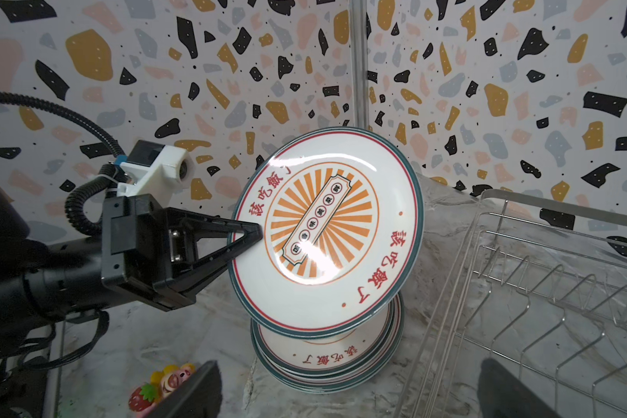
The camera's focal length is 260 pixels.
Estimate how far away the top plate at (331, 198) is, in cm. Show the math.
Real span ≈ 17.8 cm
Edge pixels: (319, 337), (335, 128)
Span in the image = √((335 - 319)² + (337 - 128)²) = 210 px
Depth = focal length · real span / span in the image = 260 · 17.8 / 210 = 22.0 cm
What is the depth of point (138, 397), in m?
0.26
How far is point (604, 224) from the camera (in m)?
0.45
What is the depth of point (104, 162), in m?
0.47
